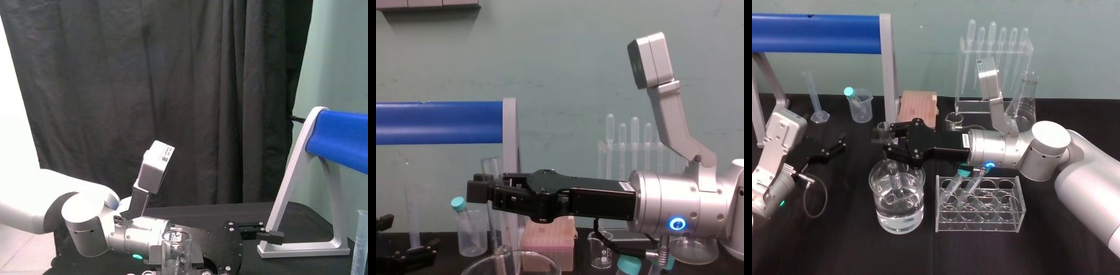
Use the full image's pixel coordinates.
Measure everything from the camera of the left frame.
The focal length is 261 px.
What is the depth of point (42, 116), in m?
1.222
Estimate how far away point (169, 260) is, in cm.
14.6
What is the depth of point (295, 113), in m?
1.257
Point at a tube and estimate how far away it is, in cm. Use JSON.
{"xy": [176, 262], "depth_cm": 14.5}
